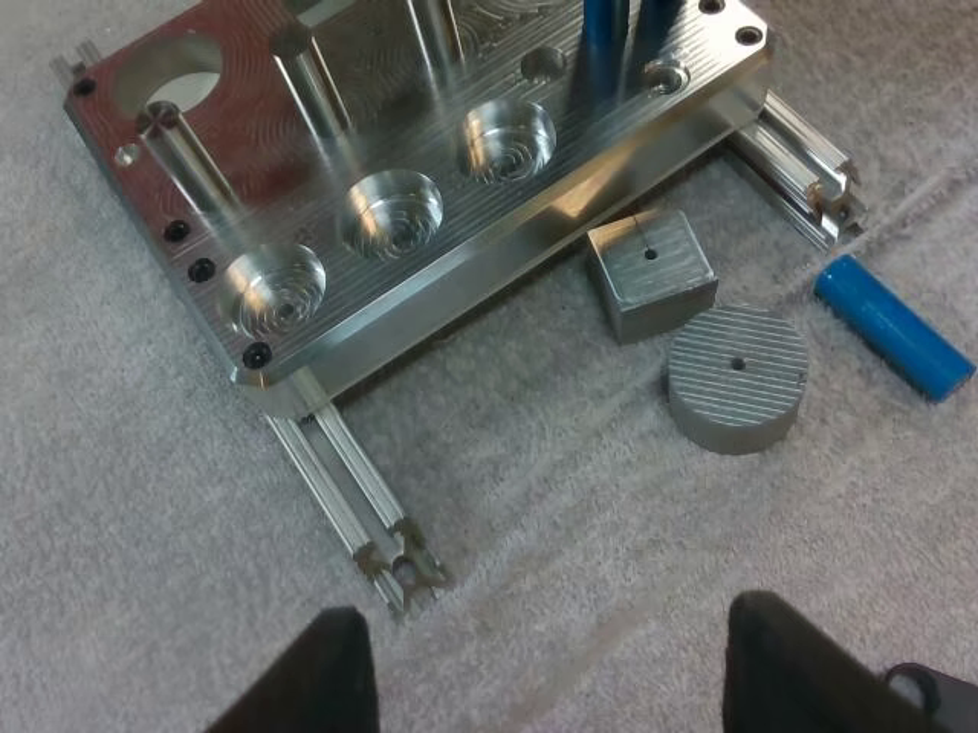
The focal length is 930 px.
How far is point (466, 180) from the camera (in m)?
0.351
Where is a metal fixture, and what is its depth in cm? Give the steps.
Pixel: (803, 174)
Endpoints: (753, 122), (860, 229)
Apparent size = √((860 − 753)² + (229 − 122)²) = 151 px
Actual size ≈ 6.2 cm
Distance = focal length × actual size / apparent size = 930 × 6.2 / 151 = 38.2 cm
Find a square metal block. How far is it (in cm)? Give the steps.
Pixel: (653, 274)
Endpoints: (601, 289), (704, 255)
Apparent size = √((704 − 601)² + (289 − 255)²) = 108 px
Actual size ≈ 4.1 cm
Distance = focal length × actual size / apparent size = 930 × 4.1 / 108 = 35.3 cm
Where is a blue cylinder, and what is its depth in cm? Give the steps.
Pixel: (914, 350)
Endpoints: (874, 349), (909, 309)
Apparent size = √((909 − 874)² + (349 − 309)²) = 53 px
Actual size ≈ 1.9 cm
Distance = focal length × actual size / apparent size = 930 × 1.9 / 53 = 33.3 cm
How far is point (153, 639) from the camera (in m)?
0.350
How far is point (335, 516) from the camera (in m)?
0.337
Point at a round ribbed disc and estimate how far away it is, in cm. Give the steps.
Pixel: (738, 359)
Endpoints: (738, 307), (738, 452)
Apparent size = 452 − 307 = 145 px
Actual size ≈ 5.4 cm
Distance = focal length × actual size / apparent size = 930 × 5.4 / 145 = 34.6 cm
